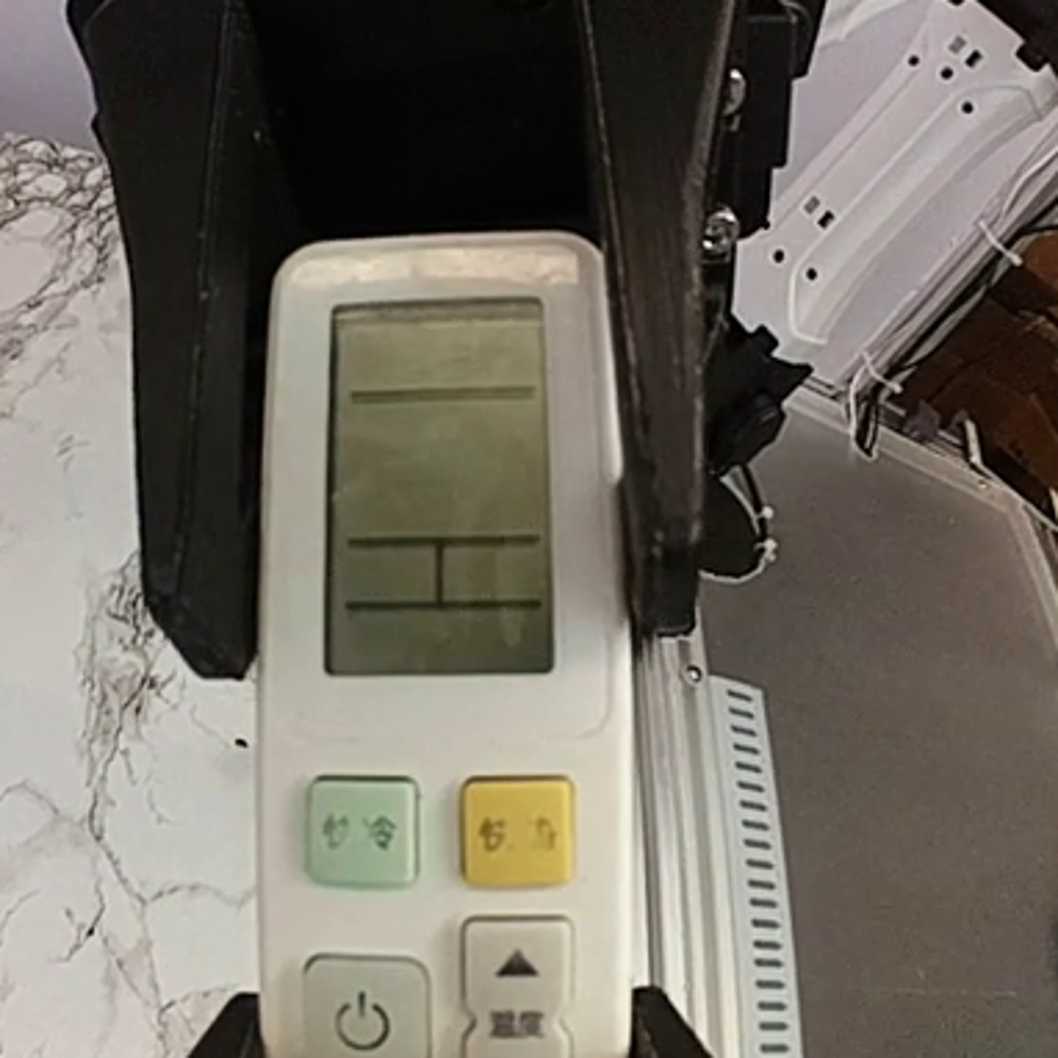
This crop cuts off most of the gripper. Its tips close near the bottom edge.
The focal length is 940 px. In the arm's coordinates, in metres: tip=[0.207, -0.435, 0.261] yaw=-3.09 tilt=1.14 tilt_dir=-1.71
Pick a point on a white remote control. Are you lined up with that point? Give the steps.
White remote control: at (447, 652)
Spot straight below the gripper: (445, 1034)
Offset right in the picture: about -0.012 m
Offset up in the picture: about 0.028 m
Picture right, in the arm's axes = (cos(yaw), sin(yaw)) = (cos(-3.09), sin(-3.09)) = (-0.999, -0.052)
Picture up, in the arm's axes = (-sin(yaw), cos(yaw)) = (0.052, -0.999)
Move = offset right * picture right + offset up * picture up = -0.012 * (-0.999, -0.052) + 0.028 * (0.052, -0.999) = (0.013, -0.027) m
Target = tip + move = (0.207, -0.435) + (0.013, -0.027) = (0.220, -0.462) m
Length of the move = sqrt(0.013^2 + (-0.027)^2) = 0.030 m
Lined up (within 0.02 m)? 0.030 >= 0.02, so no
